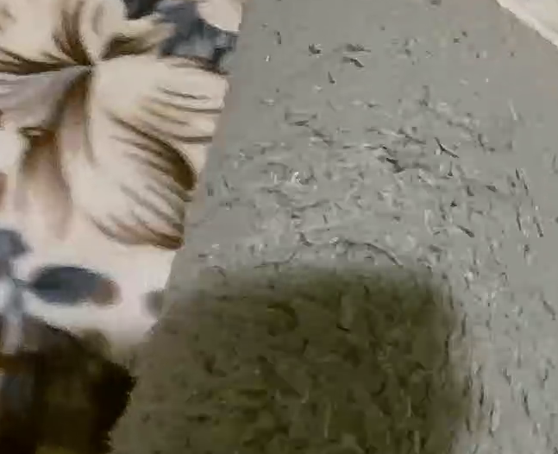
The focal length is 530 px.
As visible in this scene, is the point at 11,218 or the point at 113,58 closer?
the point at 11,218

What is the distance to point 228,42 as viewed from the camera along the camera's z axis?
0.810ft

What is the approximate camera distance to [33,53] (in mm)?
208

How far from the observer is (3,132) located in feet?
0.603

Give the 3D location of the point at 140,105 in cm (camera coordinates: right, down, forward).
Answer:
(-5.4, -5.2, 21.1)

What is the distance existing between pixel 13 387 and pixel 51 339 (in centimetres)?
2.0

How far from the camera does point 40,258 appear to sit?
0.542 feet

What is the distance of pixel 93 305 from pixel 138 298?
0.015 metres

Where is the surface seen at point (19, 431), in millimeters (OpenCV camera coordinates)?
(-78, 60, 136)

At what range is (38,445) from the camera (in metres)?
0.136

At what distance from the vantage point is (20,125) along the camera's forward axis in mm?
188

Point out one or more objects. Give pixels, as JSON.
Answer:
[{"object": "grey fluffy pants", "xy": [444, 278]}]

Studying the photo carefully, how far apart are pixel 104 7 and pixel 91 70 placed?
0.047m

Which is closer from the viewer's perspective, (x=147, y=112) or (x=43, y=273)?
(x=43, y=273)

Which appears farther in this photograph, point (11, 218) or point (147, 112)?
point (147, 112)

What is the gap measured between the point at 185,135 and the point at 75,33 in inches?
2.99

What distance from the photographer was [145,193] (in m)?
0.192

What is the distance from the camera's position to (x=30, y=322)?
0.154 metres
